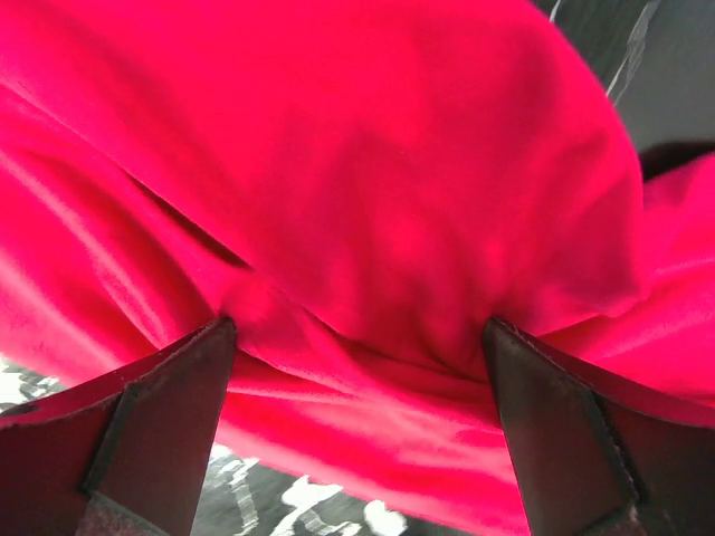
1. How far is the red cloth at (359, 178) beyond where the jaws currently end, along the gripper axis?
Around 1.8 centimeters
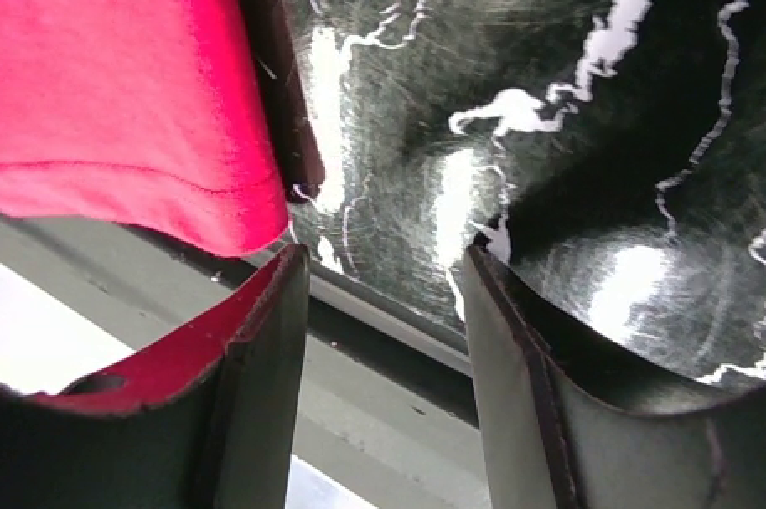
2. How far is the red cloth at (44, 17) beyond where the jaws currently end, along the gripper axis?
Around 3.9 centimeters
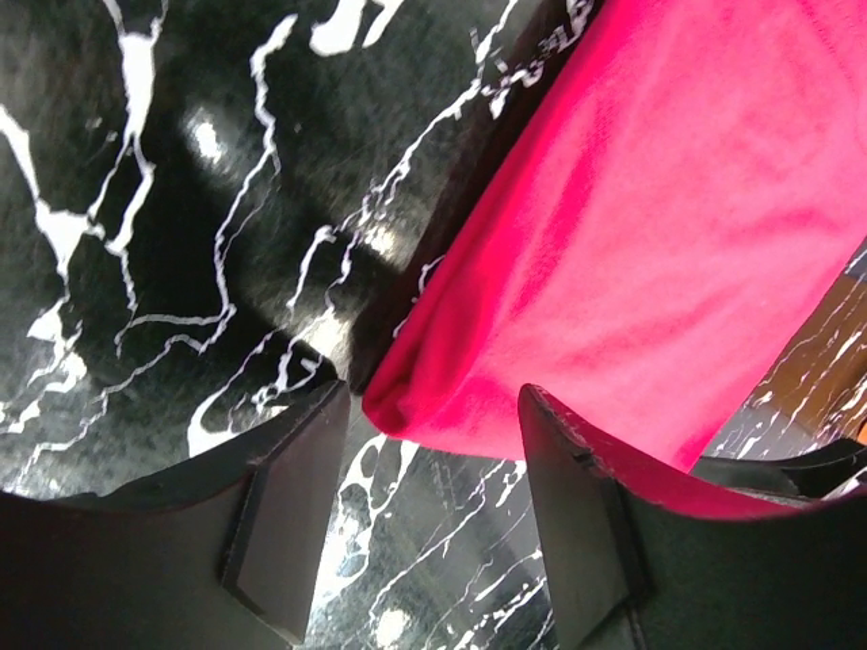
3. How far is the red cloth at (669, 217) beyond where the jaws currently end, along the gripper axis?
Around 6.2 centimeters
